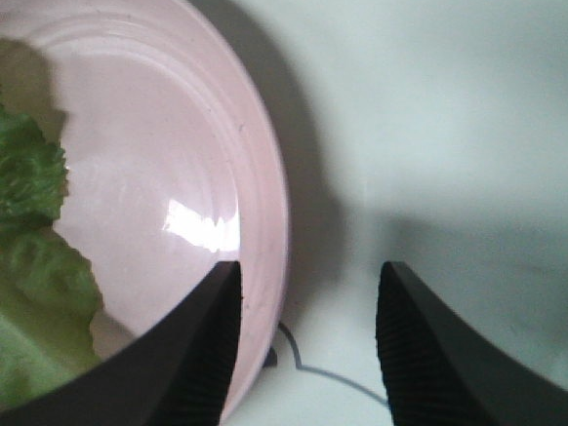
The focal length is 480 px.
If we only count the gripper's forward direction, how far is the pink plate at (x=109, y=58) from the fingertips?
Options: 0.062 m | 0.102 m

0.102 m

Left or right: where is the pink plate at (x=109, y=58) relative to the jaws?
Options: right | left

left

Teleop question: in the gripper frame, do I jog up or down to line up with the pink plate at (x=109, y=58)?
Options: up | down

up

